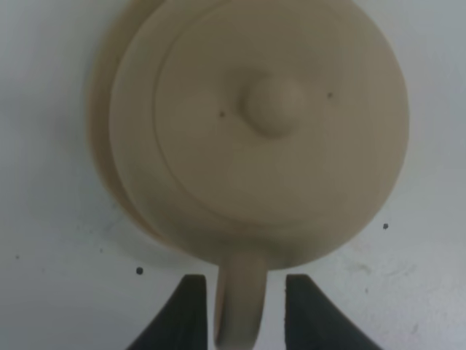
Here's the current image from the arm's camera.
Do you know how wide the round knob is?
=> 1.9 centimeters
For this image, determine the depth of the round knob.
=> 13.7 centimeters
